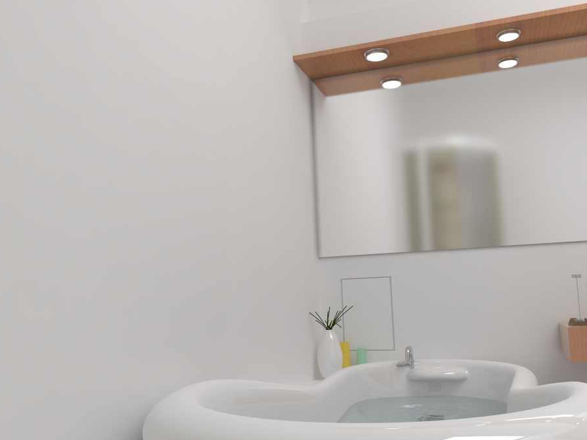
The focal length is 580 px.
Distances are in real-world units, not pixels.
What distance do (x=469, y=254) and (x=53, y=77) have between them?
1.91 meters

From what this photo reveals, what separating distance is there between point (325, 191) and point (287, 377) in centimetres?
94

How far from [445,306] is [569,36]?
1.29 m

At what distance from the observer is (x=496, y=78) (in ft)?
8.48

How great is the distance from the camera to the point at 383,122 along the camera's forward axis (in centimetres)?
274

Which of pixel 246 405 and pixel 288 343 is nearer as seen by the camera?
pixel 246 405

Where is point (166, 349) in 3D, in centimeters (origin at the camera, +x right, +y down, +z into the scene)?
(-32, 33, 148)

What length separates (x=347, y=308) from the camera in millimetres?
2699

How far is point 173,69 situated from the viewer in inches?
64.0

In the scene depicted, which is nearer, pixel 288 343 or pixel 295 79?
pixel 288 343

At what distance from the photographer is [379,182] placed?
2.71m

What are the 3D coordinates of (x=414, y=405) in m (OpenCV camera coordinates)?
(0.45, 0.70, 2.15)

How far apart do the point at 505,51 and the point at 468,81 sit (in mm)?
201

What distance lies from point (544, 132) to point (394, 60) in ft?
2.43

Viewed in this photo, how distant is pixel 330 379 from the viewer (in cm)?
199

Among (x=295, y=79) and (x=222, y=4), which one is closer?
(x=222, y=4)

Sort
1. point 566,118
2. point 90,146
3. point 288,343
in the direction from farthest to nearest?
1. point 566,118
2. point 288,343
3. point 90,146

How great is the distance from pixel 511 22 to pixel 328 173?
103 cm

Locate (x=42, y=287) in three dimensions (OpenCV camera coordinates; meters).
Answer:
(-0.47, 0.13, 1.10)

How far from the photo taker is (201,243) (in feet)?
5.57

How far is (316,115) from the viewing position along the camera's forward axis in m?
2.86

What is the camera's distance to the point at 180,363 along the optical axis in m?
1.54

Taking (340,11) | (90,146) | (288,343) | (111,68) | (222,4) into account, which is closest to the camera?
(90,146)
